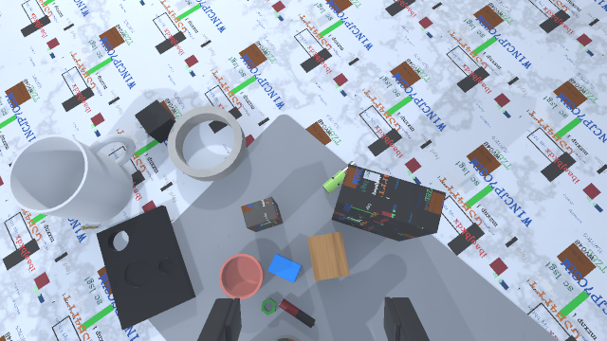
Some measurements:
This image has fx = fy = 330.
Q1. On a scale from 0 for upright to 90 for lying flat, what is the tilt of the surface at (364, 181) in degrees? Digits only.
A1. 90

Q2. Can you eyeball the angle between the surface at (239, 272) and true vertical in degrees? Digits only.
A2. 90

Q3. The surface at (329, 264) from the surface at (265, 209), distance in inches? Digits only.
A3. 4

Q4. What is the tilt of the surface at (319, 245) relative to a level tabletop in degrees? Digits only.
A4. 0

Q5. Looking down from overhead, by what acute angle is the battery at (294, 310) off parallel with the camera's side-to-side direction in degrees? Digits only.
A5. 32

